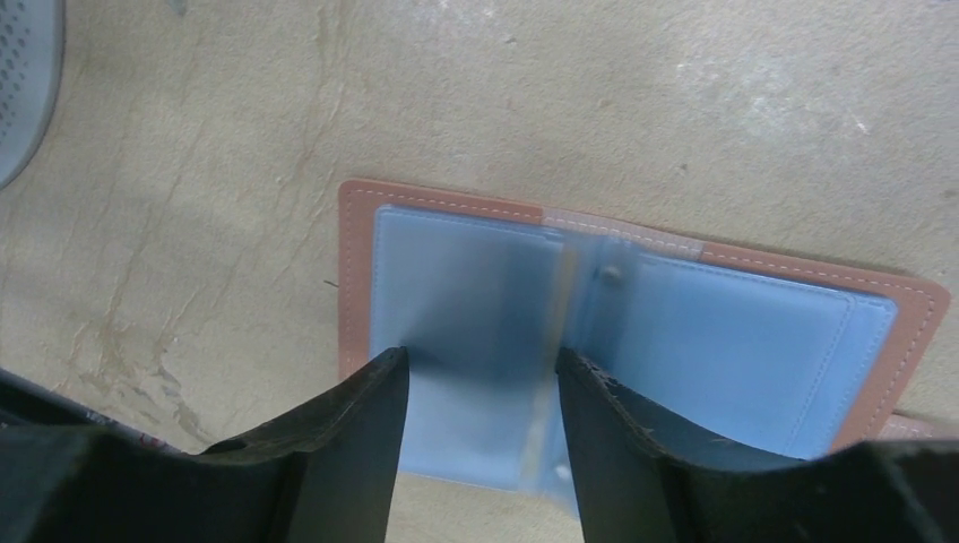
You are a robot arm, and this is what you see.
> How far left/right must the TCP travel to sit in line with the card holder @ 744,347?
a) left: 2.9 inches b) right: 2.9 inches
b
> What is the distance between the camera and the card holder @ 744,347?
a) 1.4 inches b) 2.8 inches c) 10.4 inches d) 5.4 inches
d
